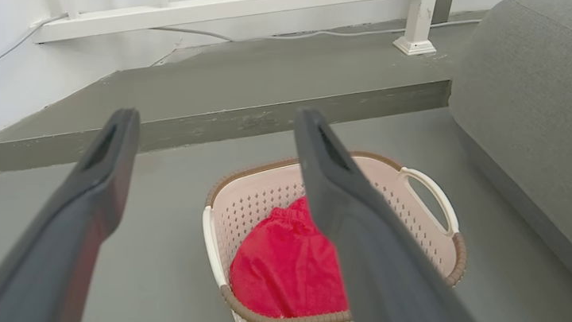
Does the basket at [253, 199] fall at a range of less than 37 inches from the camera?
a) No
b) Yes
b
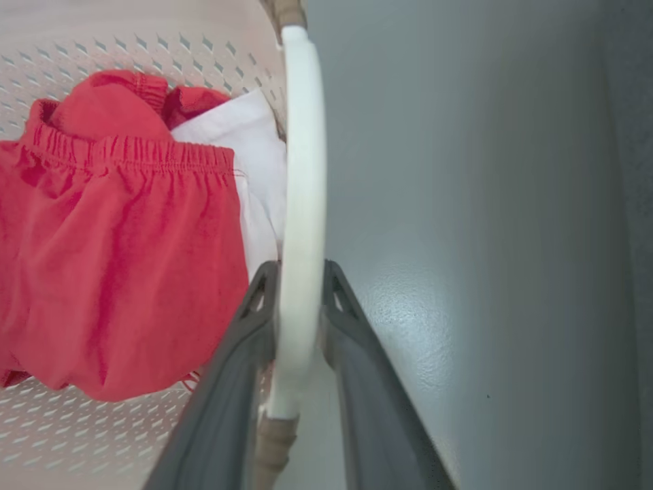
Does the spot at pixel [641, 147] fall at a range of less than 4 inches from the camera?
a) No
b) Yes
a
